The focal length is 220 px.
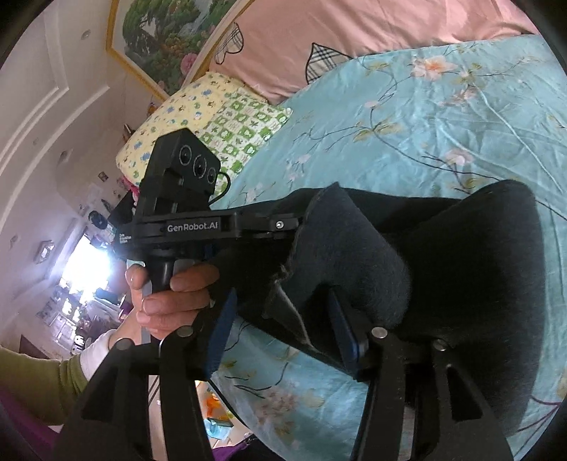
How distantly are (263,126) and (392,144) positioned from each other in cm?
45.2

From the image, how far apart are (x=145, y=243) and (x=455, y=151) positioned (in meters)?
0.286

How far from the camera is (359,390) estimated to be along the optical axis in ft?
0.345

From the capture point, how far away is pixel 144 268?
0.146 meters

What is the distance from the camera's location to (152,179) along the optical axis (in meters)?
0.148

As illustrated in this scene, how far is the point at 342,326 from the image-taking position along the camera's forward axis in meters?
0.083

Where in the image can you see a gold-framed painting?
(166, 38)

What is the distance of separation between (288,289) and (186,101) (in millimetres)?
797

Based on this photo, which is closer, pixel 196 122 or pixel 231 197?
pixel 231 197

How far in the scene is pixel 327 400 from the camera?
0.113m

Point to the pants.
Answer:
(471, 269)

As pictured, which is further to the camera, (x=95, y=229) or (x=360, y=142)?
(x=95, y=229)

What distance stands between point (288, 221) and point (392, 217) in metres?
0.078

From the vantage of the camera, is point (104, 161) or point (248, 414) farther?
point (104, 161)

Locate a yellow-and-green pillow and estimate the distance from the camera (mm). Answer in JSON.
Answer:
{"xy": [209, 124], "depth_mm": 605}

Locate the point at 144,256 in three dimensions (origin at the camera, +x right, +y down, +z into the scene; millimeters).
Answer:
(-105, 18, 143)

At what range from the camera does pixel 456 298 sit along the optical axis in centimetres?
8.8

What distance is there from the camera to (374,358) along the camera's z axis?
6.4cm

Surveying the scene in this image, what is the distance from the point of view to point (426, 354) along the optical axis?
2.39 inches

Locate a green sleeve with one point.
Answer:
(38, 382)

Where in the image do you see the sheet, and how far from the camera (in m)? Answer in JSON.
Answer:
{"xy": [442, 117], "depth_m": 0.193}

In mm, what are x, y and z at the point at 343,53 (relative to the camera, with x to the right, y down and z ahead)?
(167, -480, 414)
